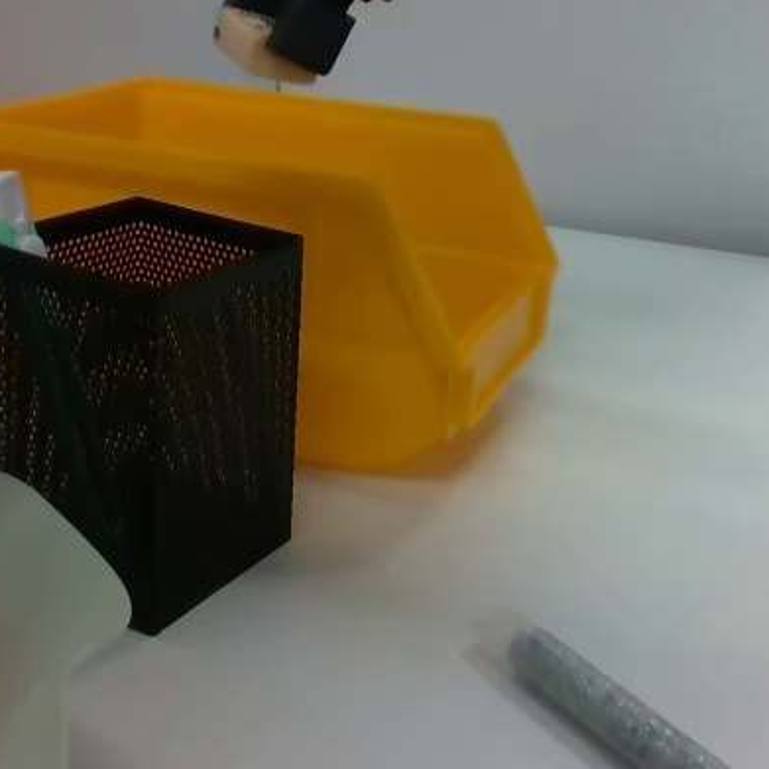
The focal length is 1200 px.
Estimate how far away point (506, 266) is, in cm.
52.6
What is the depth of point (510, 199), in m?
0.523
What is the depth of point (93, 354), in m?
0.336
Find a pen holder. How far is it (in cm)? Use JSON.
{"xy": [138, 351], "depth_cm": 32.7}
